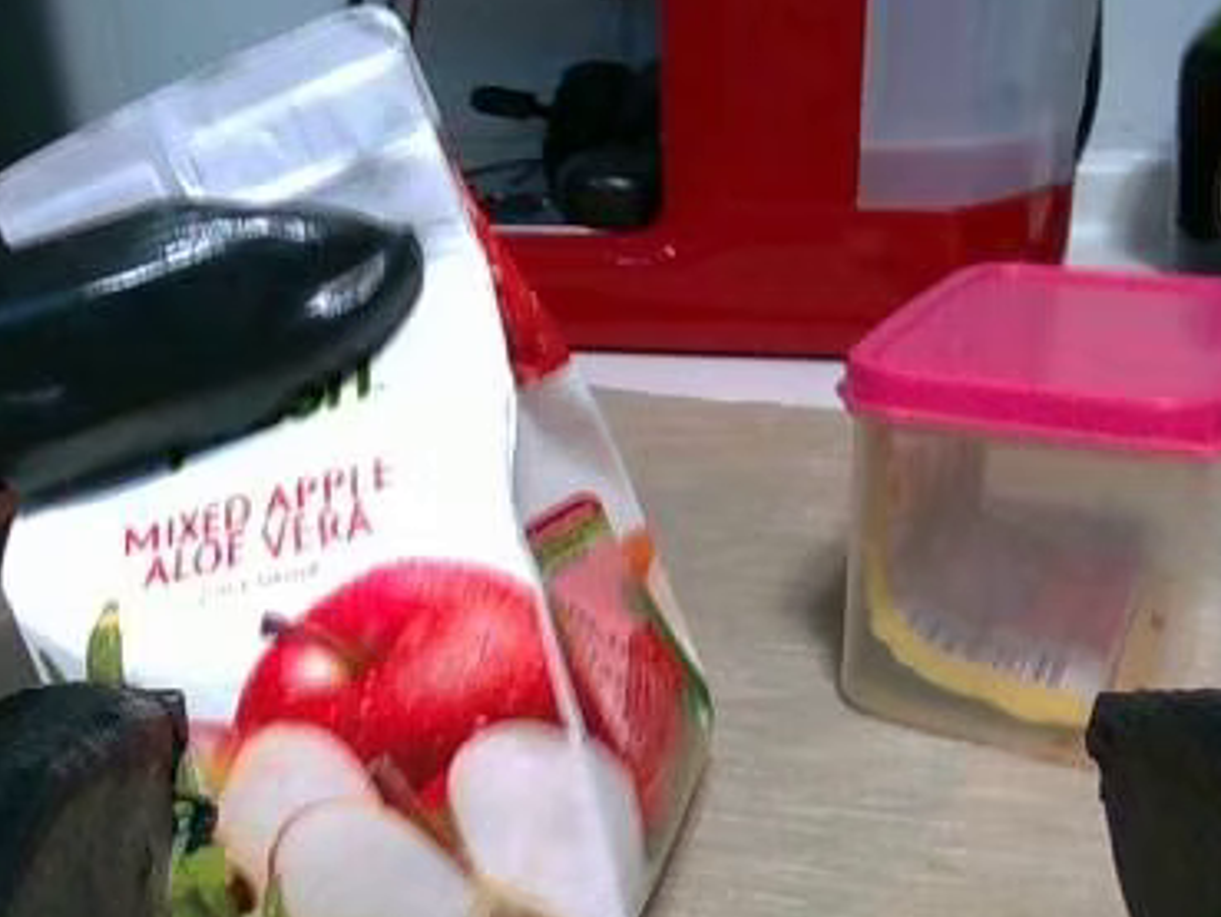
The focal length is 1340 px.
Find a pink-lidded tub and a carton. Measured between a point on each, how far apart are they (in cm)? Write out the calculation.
Pink-lidded tub: pixel (1050, 511), depth: about 21.8 cm
Carton: pixel (428, 647), depth: about 16.2 cm
Offset across the image: about 9.9 cm
Depth offset = 21.8 - 16.2 = 5.6 cm
Total distance = sqrt(offset across the image^2 + depth offset^2) = sqrt(9.9^2 + 5.6^2) = 11.4 cm
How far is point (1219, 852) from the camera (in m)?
0.083
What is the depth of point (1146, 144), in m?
0.583
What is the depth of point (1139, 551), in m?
0.214
